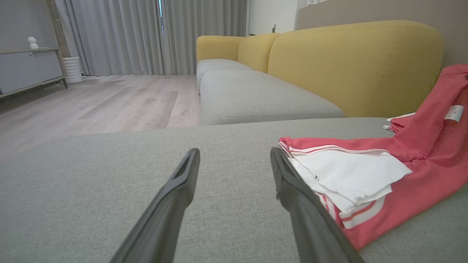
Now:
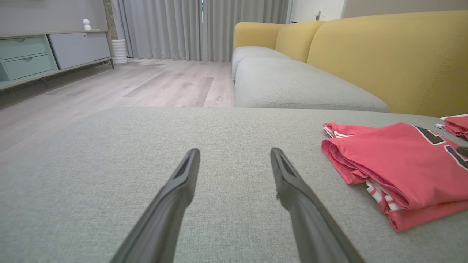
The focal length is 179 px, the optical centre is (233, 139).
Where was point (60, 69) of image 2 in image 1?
[2, 94]
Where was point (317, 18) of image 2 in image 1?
[273, 30]
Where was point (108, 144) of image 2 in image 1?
[37, 190]
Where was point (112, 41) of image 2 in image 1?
[63, 60]
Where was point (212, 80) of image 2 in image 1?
[178, 94]
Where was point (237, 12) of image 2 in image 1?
[198, 25]
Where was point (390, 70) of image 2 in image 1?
[339, 77]
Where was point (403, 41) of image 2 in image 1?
[347, 50]
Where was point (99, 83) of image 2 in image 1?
[49, 106]
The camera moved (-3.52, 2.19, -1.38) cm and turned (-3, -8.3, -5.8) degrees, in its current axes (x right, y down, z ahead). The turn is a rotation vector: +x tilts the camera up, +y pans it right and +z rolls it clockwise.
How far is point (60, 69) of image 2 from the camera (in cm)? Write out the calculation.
Match in image 1: (2, 94)
Lens distortion: too large to triangulate
Estimated depth ≈ 165.3 cm
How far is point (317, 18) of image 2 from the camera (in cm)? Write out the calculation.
Match in image 1: (273, 30)
Lens distortion: small
Without the rotation = (273, 30) rotated by (3, 8.3, 5.8) degrees = (316, 17)
Shift in x = 316 - 317 = -1 px, too small to triangulate
Estimated depth ≈ 196.9 cm
